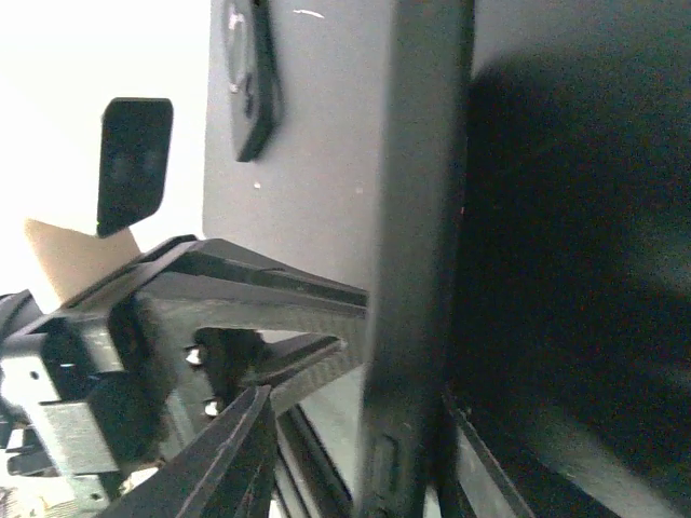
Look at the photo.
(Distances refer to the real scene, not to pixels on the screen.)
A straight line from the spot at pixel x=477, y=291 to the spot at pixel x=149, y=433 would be 4.5 inches long.
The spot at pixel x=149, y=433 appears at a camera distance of 5.5 inches.
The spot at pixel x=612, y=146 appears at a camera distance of 3.4 inches.
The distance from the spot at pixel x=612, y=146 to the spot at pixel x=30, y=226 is 6.2 inches.
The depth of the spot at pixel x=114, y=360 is 4.7 inches.
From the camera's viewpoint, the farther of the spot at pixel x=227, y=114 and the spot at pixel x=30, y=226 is the spot at pixel x=227, y=114.
